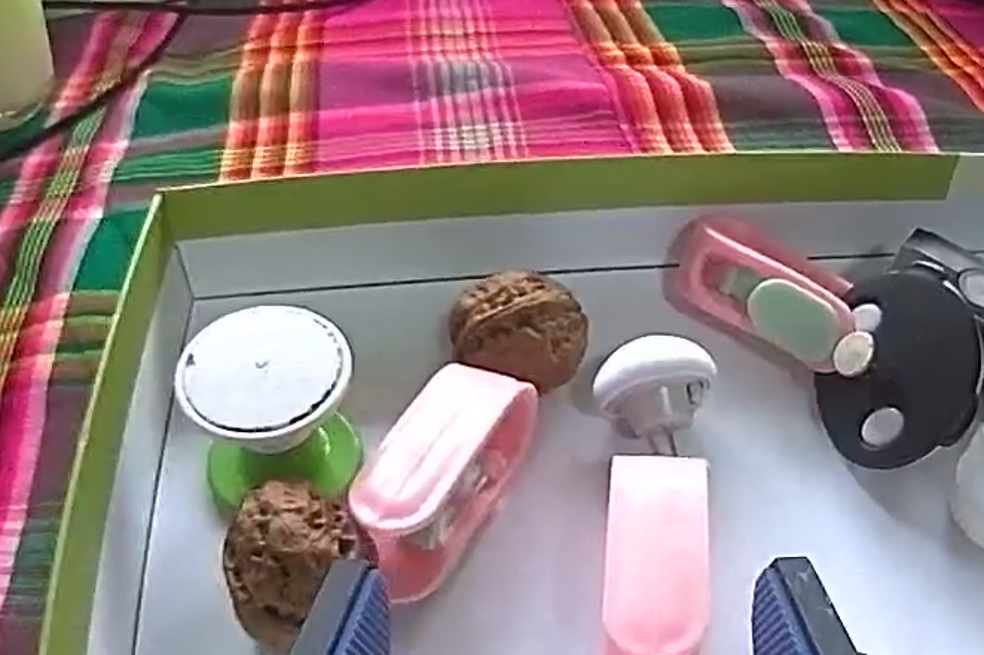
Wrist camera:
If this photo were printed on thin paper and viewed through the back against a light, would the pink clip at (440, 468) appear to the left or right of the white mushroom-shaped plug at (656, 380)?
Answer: right
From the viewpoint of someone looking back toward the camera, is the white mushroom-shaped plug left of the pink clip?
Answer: yes
